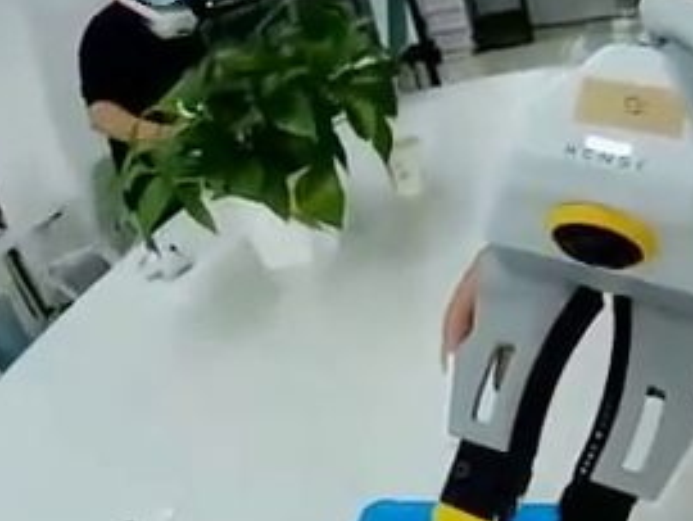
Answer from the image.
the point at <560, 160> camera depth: 10.7 cm
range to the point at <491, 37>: 572.6 cm
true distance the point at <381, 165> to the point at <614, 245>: 95.7 cm
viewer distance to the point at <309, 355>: 53.1 cm
